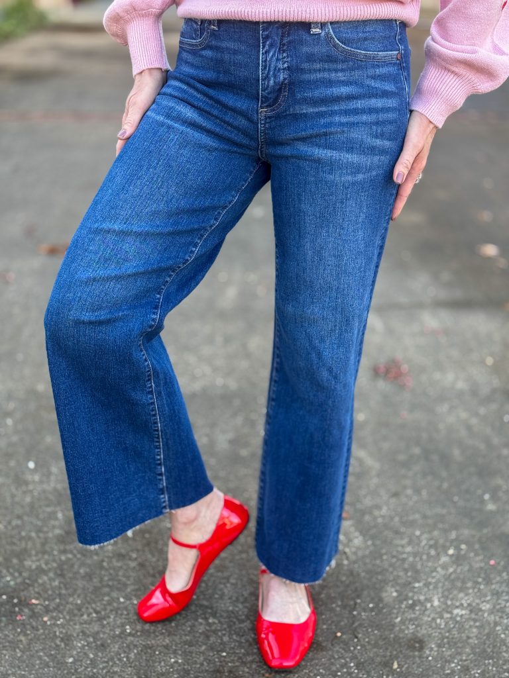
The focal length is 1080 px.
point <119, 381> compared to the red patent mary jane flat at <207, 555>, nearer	point <119, 381>
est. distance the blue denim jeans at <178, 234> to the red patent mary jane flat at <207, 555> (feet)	2.1
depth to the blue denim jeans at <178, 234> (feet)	5.4
